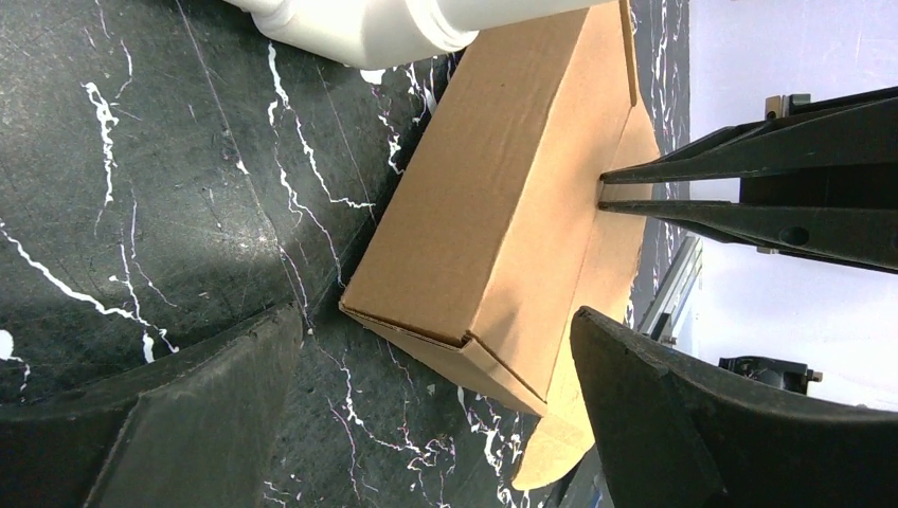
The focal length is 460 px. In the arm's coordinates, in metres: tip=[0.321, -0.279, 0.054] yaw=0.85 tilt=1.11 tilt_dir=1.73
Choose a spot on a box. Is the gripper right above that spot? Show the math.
Box: at (476, 270)
Going straight down, the gripper lands at: (433, 312)
Gap right in the picture ~ 0.004 m
Gap up in the picture ~ 0.015 m
Picture right, in the arm's axes = (cos(yaw), sin(yaw)) = (cos(0.85), sin(0.85)) = (0.660, 0.751)
Picture up, in the arm's axes = (-sin(yaw), cos(yaw)) = (-0.751, 0.660)
Move = gap right * picture right + gap up * picture up = 0.004 * (0.660, 0.751) + 0.015 * (-0.751, 0.660) = (-0.009, 0.013) m
Goal = tip + move = (0.321, -0.279) + (-0.009, 0.013) = (0.312, -0.266) m
Length of the move = sqrt((-0.009)**2 + 0.013**2) = 0.016 m
Lined up (within 0.02 m)? 0.016 < 0.02, so yes
